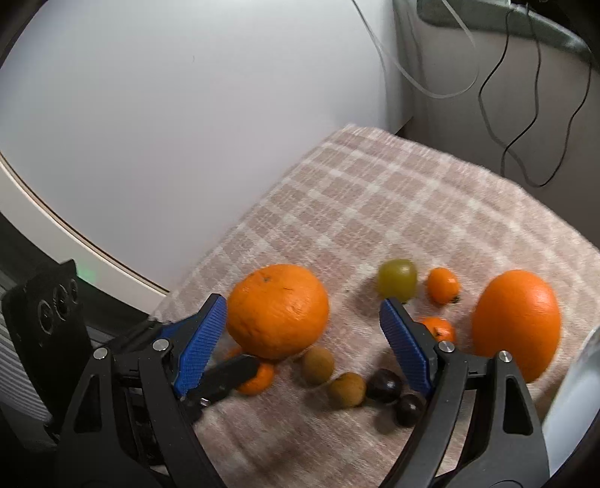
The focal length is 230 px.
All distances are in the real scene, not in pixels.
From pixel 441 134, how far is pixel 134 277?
65.2cm

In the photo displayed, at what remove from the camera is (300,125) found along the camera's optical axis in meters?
0.291

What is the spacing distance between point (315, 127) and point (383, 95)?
7.48 inches

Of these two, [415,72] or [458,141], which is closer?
[415,72]

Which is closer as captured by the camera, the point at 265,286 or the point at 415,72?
the point at 265,286

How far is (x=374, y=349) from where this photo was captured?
0.151 m

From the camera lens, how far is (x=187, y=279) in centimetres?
25.4

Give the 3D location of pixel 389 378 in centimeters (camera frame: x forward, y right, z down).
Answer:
(12.3, 5.7, 9.2)

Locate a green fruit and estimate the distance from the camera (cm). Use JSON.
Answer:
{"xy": [396, 280], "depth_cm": 14.8}

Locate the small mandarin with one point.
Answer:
[257,379]

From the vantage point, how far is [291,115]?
274 millimetres

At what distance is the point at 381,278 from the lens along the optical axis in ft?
0.513

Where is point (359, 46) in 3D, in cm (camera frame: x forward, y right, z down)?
(27.2, 9.5, -31.0)

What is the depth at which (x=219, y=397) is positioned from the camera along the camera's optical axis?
8.8 centimetres

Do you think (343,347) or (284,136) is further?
(284,136)

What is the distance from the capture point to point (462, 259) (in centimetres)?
15.8

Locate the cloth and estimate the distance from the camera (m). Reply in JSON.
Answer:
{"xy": [375, 207], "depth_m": 0.216}

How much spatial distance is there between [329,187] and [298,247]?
0.078 m

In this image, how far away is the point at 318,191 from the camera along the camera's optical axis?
25.3cm

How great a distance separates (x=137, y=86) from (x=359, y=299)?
0.276 metres
